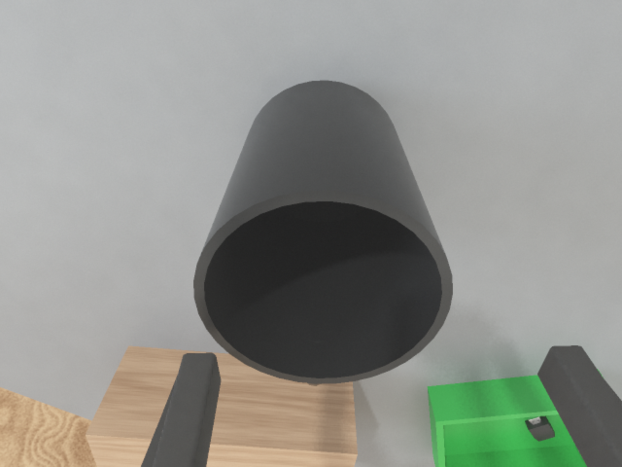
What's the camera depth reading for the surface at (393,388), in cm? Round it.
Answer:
30 cm
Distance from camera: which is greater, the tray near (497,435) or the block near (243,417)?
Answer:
the tray
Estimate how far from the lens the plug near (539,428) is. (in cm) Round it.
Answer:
31 cm
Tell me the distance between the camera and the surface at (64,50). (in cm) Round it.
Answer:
18 cm
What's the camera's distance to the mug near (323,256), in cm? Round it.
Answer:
20 cm
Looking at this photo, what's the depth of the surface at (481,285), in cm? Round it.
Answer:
25 cm
